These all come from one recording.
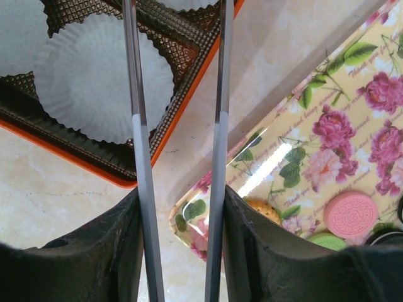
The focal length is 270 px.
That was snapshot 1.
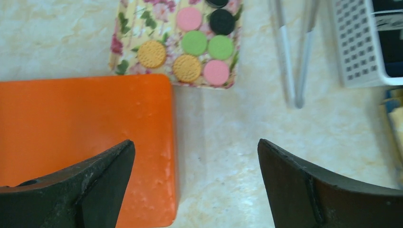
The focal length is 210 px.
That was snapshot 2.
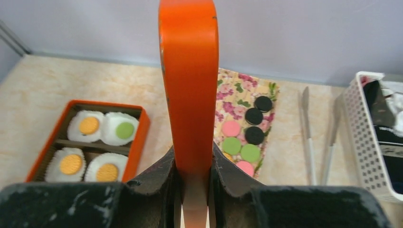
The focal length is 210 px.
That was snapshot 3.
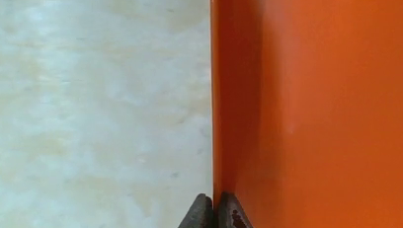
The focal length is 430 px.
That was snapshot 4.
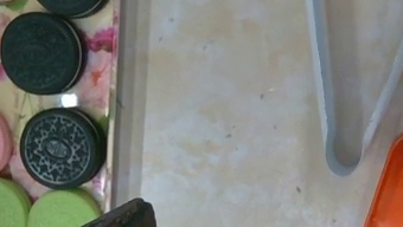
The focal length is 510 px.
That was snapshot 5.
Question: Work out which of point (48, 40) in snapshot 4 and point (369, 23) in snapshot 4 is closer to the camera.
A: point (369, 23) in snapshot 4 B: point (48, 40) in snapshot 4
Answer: A

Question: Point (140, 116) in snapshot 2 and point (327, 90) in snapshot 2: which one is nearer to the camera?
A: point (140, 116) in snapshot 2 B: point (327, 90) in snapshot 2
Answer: A

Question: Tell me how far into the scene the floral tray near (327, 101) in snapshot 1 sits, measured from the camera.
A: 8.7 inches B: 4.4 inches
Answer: A

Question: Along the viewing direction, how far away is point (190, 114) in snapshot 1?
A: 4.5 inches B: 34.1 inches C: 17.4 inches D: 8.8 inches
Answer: D

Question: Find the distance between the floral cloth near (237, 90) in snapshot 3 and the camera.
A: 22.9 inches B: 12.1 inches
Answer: A

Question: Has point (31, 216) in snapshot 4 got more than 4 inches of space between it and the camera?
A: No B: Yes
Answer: B

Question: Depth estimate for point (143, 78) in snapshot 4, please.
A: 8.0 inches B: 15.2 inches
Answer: A

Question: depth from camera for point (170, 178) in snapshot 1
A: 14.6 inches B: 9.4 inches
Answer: B

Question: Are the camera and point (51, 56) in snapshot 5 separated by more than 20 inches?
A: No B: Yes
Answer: A

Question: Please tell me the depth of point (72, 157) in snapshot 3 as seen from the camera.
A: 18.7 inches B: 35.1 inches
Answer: A

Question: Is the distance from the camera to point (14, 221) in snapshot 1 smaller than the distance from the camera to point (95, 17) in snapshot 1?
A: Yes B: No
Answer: B

